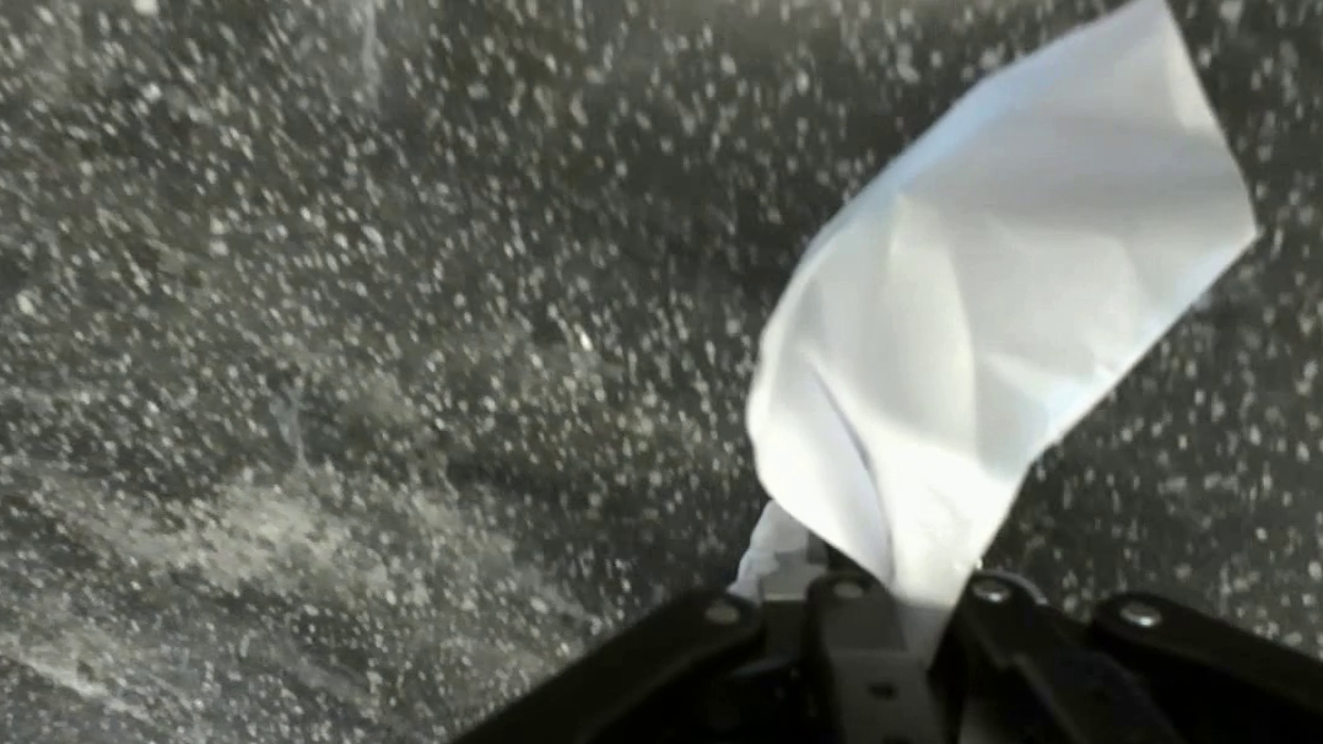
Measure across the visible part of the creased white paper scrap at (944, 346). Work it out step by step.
Physical size ≈ 8.6 cm
Opposite edges: (799, 523), (1187, 54)
Size in the image = √((1187 - 799)² + (523 - 54)²) = 609 px
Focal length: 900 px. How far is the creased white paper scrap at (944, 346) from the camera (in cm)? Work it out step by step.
Distance from the camera = focal length × physical size / size in the image = 900 × 8.6 / 609 = 12.7 cm
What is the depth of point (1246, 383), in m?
0.144
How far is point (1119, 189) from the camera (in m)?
0.128
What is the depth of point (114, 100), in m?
0.179
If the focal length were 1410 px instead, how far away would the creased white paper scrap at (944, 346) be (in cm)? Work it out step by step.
Distance from the camera = focal length × physical size / size in the image = 1410 × 8.6 / 609 = 19.9 cm
